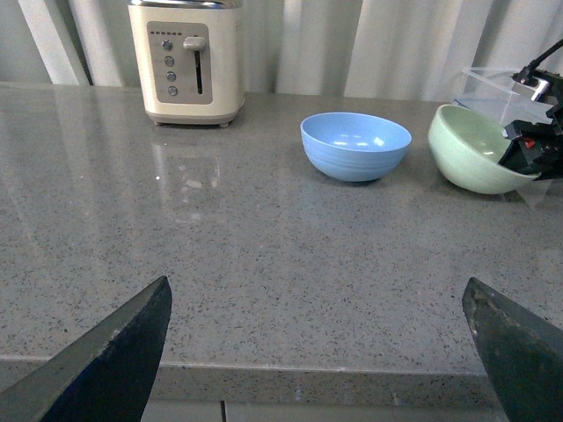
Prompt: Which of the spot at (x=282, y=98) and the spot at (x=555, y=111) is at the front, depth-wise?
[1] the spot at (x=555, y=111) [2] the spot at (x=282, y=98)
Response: [1] the spot at (x=555, y=111)

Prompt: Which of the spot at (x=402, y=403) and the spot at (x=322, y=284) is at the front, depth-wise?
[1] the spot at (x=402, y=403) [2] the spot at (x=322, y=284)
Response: [1] the spot at (x=402, y=403)

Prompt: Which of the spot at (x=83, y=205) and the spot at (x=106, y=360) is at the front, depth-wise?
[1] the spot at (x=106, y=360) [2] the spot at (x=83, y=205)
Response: [1] the spot at (x=106, y=360)

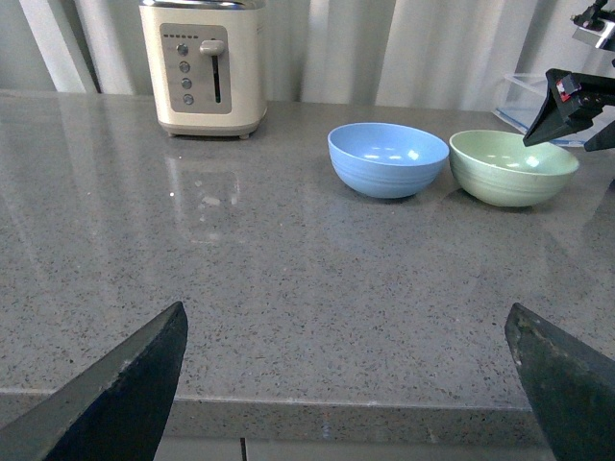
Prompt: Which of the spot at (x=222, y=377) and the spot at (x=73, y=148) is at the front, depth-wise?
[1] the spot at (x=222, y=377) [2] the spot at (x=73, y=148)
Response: [1] the spot at (x=222, y=377)

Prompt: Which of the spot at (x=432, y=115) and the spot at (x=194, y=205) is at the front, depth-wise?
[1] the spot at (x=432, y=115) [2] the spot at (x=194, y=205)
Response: [2] the spot at (x=194, y=205)

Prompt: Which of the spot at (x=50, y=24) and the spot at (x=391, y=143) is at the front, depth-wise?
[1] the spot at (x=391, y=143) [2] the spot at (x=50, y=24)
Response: [1] the spot at (x=391, y=143)

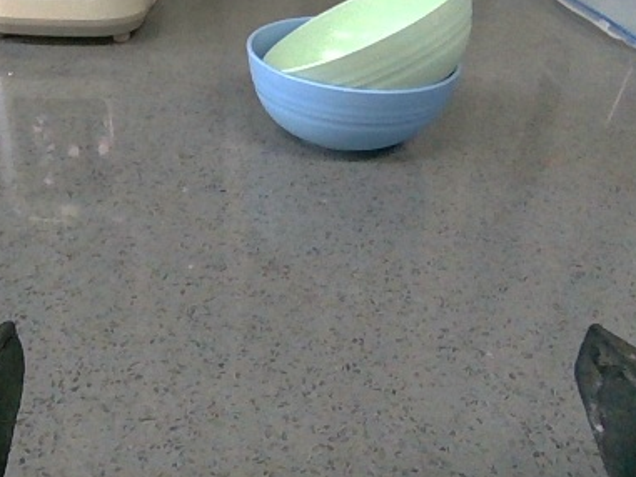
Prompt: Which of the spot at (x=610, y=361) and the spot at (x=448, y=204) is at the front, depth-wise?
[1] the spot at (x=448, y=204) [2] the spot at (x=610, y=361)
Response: [2] the spot at (x=610, y=361)

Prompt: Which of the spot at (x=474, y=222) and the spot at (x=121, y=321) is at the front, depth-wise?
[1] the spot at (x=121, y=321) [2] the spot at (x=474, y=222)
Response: [1] the spot at (x=121, y=321)

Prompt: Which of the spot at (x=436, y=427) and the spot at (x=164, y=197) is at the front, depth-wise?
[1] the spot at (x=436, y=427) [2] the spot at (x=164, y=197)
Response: [1] the spot at (x=436, y=427)

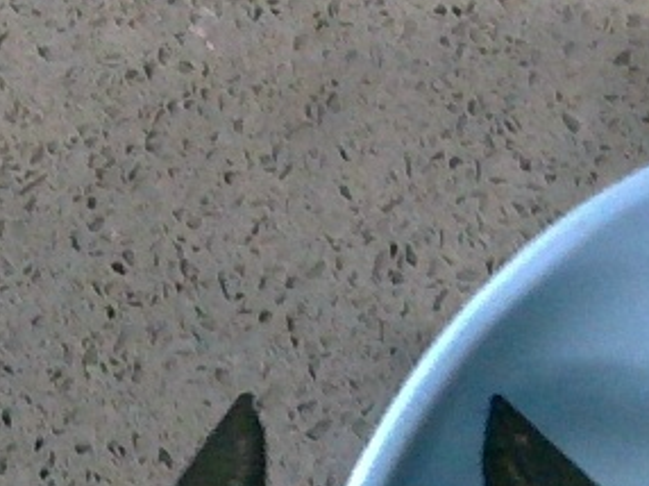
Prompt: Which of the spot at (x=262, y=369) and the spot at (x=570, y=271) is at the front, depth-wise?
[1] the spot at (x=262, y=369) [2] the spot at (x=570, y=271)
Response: [2] the spot at (x=570, y=271)

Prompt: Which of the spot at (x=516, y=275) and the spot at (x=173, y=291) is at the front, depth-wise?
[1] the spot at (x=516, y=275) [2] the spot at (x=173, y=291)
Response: [1] the spot at (x=516, y=275)

